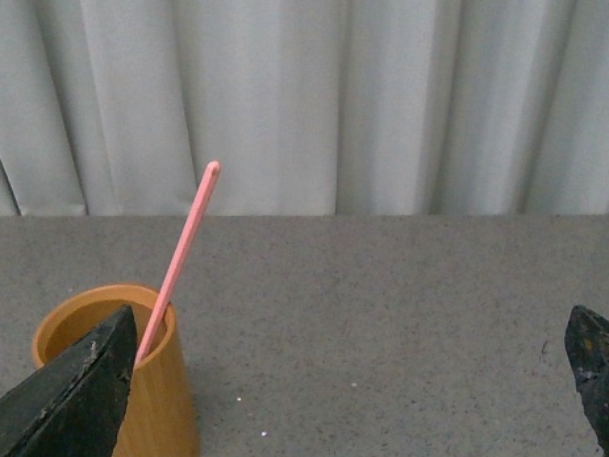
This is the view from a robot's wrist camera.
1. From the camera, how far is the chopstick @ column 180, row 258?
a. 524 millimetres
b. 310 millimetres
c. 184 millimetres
b.
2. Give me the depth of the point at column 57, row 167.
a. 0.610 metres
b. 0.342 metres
a.
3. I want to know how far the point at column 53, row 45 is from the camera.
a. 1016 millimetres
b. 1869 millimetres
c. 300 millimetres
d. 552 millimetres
d.
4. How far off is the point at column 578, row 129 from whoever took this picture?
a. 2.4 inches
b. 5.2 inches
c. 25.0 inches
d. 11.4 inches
c.
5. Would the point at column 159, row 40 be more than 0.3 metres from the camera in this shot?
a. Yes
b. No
a.
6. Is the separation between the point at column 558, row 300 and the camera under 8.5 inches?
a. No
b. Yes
a.
